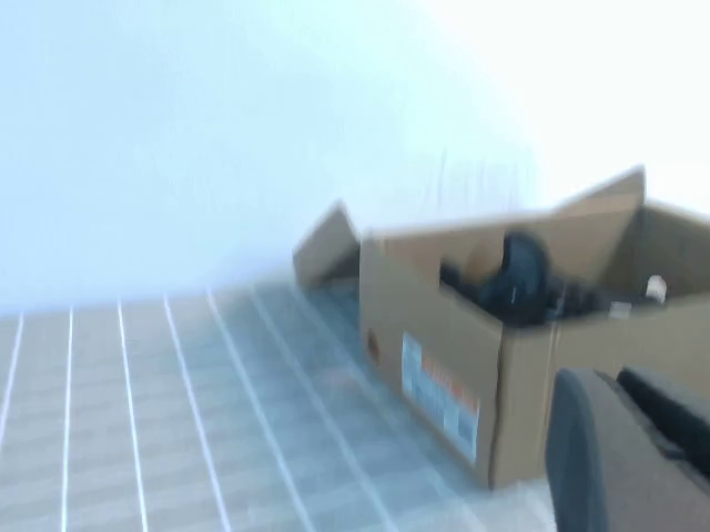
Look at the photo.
The range from the camera to the spot at (146, 460) is 19in.
The range from the camera to the spot at (241, 274) is 30in.
The range from the camera to the spot at (282, 295) is 30in.
